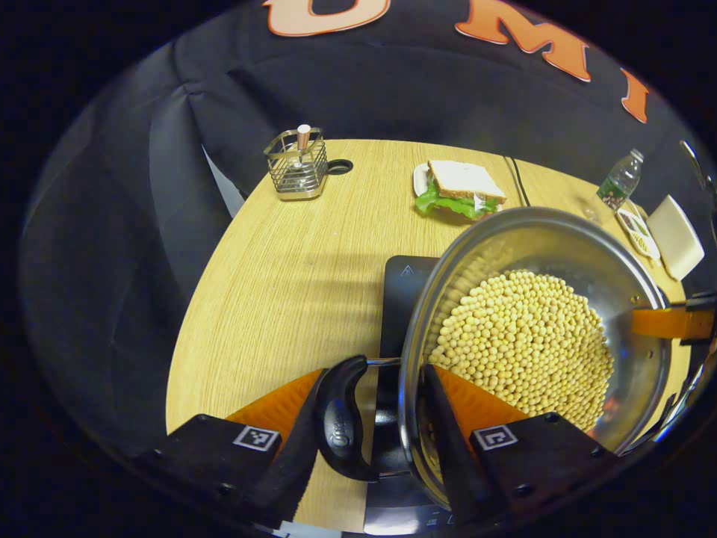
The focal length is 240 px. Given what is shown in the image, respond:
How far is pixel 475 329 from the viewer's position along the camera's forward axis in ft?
0.554

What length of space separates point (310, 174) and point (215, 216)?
49.7 centimetres

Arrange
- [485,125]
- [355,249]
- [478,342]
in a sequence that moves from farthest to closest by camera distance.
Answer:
[485,125]
[355,249]
[478,342]

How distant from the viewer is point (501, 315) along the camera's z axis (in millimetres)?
174

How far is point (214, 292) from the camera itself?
0.913 feet

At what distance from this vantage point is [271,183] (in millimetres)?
415

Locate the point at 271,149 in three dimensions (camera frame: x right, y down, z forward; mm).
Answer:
(-139, -212, 313)

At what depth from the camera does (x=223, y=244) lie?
1.083 ft

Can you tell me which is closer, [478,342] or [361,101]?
[478,342]

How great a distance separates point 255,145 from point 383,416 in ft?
2.478

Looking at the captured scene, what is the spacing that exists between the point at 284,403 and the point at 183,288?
26.90 inches

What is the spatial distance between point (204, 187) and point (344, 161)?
1.537 feet

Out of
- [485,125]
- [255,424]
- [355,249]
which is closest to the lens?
[255,424]

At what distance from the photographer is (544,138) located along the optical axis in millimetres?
356

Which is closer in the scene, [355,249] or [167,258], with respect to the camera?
[355,249]

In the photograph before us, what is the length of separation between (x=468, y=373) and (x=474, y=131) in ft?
1.858

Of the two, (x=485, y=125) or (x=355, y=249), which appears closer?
(x=355, y=249)

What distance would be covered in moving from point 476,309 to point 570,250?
12.5 centimetres

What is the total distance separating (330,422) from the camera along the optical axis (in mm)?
89

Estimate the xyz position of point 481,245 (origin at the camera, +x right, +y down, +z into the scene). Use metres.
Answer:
(0.088, -0.020, 0.155)

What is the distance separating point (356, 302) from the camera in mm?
258

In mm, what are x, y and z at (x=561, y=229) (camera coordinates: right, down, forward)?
(181, -42, 155)

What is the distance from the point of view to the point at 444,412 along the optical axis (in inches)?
3.21
